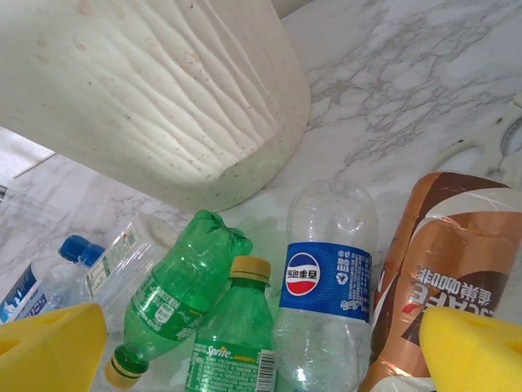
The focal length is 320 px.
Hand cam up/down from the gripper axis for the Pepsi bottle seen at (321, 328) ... down
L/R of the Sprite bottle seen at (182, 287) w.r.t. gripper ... left
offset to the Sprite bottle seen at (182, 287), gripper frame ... 6.3 centimetres left / 9.5 centimetres down / 12.7 centimetres forward
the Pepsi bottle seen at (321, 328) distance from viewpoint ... 18.0 centimetres
